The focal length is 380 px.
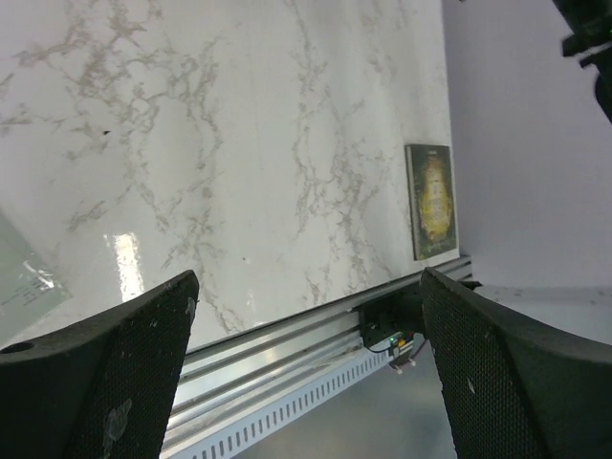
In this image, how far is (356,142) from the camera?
1.961ft

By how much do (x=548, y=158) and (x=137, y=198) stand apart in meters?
0.738

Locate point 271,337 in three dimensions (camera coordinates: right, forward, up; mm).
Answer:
(-52, 478, -136)

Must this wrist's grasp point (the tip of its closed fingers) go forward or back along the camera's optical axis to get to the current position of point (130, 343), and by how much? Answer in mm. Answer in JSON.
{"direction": "back", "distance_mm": 55}

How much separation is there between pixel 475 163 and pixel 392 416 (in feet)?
1.821

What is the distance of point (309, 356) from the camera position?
1.709 feet

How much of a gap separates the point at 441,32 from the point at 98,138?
738mm

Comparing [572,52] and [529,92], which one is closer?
[572,52]

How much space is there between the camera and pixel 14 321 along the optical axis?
29.0 centimetres

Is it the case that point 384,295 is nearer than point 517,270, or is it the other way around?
point 384,295

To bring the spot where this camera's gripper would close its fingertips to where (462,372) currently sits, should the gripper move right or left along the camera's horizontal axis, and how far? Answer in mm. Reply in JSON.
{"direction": "right", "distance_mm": 45}

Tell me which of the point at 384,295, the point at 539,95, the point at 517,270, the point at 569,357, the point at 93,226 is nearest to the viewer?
the point at 569,357

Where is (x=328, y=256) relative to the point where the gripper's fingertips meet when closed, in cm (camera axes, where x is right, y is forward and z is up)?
(2.6, 40.3, -1.9)

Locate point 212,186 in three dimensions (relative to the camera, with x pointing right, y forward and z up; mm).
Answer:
(-113, 426, 50)

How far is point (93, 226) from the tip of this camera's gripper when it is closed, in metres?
0.280

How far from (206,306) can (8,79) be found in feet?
0.891

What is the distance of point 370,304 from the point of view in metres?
0.602

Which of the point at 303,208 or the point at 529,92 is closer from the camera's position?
the point at 303,208

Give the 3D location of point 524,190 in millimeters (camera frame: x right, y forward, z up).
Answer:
(438, 765, 83)

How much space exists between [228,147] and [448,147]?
51.0 cm

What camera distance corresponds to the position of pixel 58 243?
0.325m

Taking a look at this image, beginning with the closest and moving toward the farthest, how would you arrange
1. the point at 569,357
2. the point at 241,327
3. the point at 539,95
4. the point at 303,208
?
the point at 569,357
the point at 241,327
the point at 303,208
the point at 539,95

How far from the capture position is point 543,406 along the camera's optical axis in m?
0.070

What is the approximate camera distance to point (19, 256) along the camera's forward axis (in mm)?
292

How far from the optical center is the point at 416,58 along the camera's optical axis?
0.727 metres

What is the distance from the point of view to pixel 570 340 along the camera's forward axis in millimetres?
80

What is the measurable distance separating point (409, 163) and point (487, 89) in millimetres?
283
